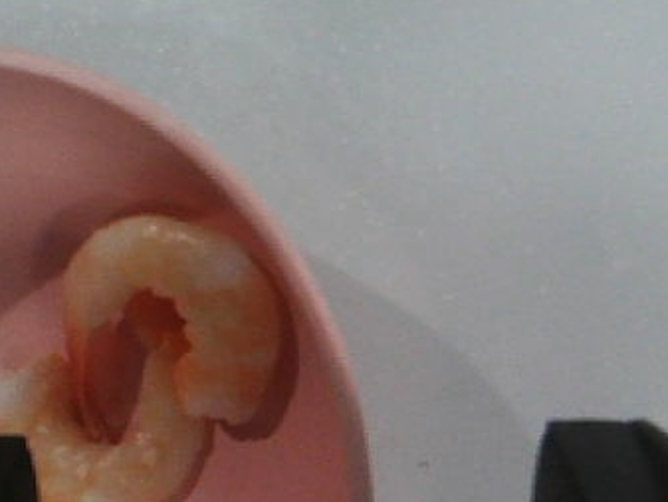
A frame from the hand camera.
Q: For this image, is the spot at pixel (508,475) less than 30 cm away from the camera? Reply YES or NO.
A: YES
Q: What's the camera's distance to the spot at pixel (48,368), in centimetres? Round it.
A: 19 cm
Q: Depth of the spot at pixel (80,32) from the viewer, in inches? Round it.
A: 8 in
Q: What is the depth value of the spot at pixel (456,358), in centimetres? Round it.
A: 19 cm
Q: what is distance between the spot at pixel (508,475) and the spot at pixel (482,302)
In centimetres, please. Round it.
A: 3 cm
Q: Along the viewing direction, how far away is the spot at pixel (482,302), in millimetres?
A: 186 mm
